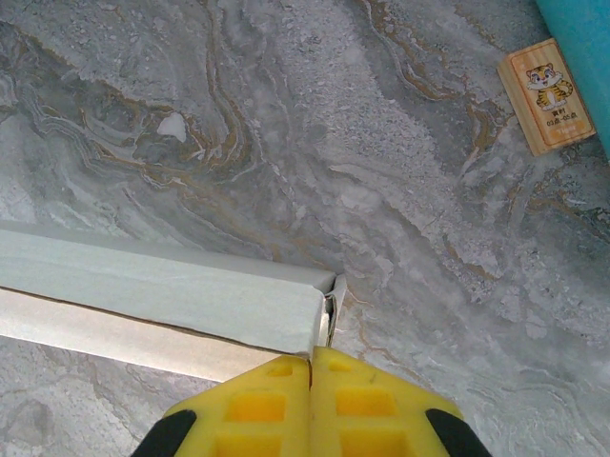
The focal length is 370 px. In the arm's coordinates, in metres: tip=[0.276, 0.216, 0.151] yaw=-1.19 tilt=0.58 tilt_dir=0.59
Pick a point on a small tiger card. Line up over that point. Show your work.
Small tiger card: at (545, 85)
Spot straight below the gripper: (339, 314)
Offset right in the image ≈ 0.120 m
Offset up in the image ≈ 0.128 m
Image right, in the arm's axes = (cos(yaw), sin(yaw)) = (cos(-1.19), sin(-1.19)) = (0.372, -0.928)
Image up, in the arm's axes = (-sin(yaw), cos(yaw)) = (0.928, 0.372)
Move = offset right × image right + offset up × image up = 0.120 × (0.372, -0.928) + 0.128 × (0.928, 0.372) = (0.163, -0.064) m
Goal = tip + move = (0.276, 0.216) + (0.163, -0.064) = (0.439, 0.152) m
Distance to move = √(0.163² + (-0.064)²) = 0.175 m
Already lined up (within 0.02 m)? 0.175 ≥ 0.02, so no
